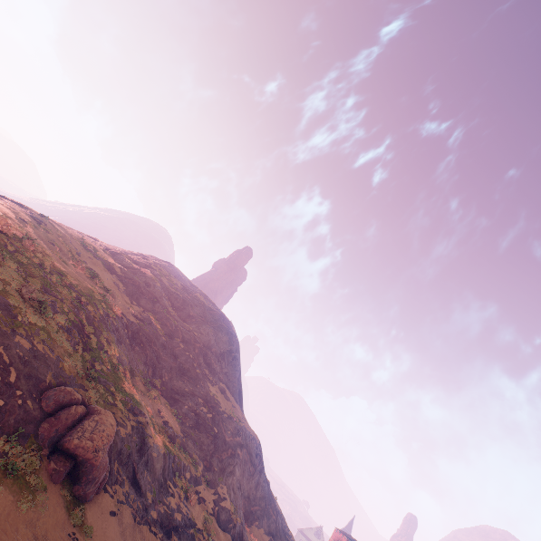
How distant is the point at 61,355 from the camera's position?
1751 centimetres

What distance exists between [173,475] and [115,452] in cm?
723

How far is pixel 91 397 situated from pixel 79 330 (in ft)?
17.4

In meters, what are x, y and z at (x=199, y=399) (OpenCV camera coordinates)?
(-8.88, 16.05, 35.80)

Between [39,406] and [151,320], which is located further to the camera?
[151,320]

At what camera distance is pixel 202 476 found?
2753 centimetres

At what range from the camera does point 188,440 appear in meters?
28.9

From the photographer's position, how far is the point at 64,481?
44.9 feet

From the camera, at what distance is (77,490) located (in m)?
13.9

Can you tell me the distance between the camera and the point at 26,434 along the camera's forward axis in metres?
13.2

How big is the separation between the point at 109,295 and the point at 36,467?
20.6 m

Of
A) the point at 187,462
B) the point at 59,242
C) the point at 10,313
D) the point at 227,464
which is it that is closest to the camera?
the point at 10,313

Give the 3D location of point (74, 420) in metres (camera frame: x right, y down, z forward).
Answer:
(-10.38, 7.97, 15.14)

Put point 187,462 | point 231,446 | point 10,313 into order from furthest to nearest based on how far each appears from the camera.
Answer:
point 231,446, point 187,462, point 10,313

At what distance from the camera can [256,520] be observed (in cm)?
3567

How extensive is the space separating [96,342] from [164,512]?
42.8 feet

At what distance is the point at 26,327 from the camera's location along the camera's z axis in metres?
16.0

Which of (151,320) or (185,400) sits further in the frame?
(151,320)

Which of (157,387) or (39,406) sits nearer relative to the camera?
(39,406)

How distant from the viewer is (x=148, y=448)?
20.9m

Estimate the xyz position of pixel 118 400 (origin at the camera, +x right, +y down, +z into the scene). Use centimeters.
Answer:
(-1112, 952, 2088)

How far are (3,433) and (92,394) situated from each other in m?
6.51

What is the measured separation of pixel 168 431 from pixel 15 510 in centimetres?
1657
